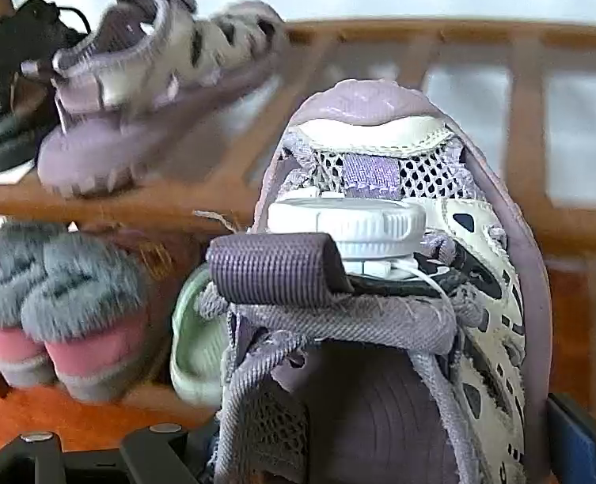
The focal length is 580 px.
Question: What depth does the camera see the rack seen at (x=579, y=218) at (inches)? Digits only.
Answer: 8.5

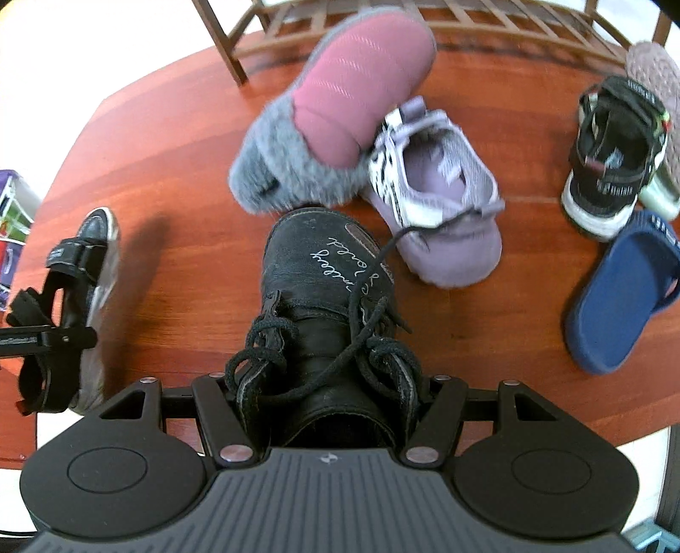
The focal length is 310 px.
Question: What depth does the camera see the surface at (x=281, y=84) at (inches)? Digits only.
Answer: 14.7

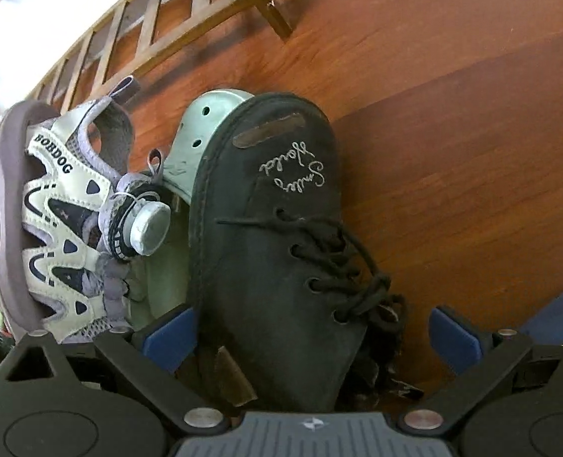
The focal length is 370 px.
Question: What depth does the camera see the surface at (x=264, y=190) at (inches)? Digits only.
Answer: 5.6

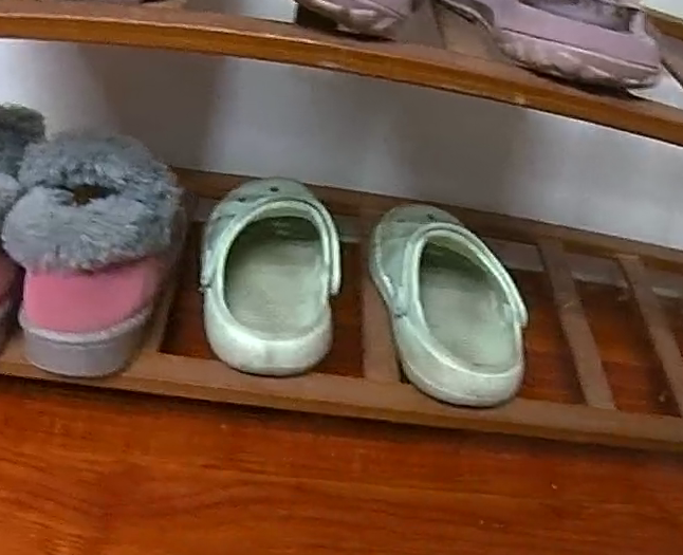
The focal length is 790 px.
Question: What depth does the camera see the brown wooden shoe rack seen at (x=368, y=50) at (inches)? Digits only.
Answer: 12.6

